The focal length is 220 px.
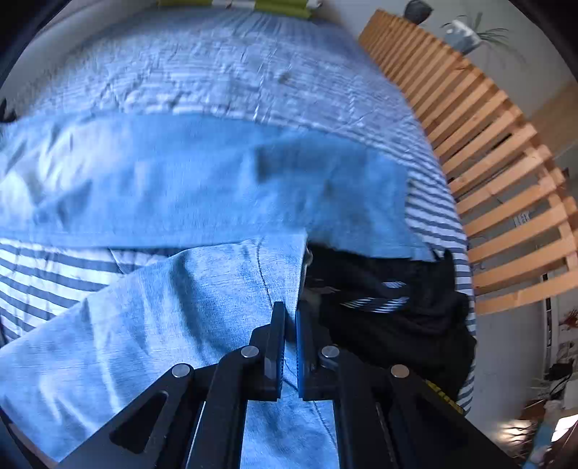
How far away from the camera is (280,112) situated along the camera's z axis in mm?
305

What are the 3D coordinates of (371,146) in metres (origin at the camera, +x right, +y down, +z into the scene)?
(0.140, -0.175, 0.341)

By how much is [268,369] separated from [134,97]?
40.9 centimetres

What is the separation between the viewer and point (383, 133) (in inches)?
14.86

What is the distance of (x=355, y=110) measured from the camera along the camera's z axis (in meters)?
0.38

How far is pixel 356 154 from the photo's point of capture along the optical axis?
0.27 metres

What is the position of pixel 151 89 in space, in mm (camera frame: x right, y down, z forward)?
(-229, -264, 250)

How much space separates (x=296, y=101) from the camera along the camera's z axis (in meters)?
0.33

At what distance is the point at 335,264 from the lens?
19.5cm

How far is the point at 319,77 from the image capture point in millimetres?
397

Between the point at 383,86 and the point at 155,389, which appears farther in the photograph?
the point at 383,86

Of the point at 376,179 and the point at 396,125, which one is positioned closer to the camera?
the point at 376,179

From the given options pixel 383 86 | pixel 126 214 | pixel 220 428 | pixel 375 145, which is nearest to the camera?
pixel 220 428

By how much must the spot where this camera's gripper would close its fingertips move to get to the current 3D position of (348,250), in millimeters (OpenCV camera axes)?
(54, -34, 76)

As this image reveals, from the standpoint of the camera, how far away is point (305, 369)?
69 mm

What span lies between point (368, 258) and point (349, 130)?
25.0 cm

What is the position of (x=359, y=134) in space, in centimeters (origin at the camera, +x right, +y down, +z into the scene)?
(12.3, -20.1, 34.6)

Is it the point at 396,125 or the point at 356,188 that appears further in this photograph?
the point at 396,125

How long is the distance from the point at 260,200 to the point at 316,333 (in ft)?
0.45

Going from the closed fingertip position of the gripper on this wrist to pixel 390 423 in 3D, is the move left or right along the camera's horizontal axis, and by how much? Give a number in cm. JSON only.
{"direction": "right", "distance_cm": 2.9}

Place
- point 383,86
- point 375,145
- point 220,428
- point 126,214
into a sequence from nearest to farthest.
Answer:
point 220,428
point 126,214
point 375,145
point 383,86

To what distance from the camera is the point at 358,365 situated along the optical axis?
0.07 m

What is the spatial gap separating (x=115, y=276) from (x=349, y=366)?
0.670 ft

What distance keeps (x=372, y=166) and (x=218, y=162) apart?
0.649 feet

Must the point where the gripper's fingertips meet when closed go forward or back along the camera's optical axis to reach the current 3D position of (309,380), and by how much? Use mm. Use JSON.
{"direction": "back", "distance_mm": 64}

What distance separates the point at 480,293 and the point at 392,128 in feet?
1.28

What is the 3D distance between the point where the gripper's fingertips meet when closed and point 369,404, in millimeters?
83
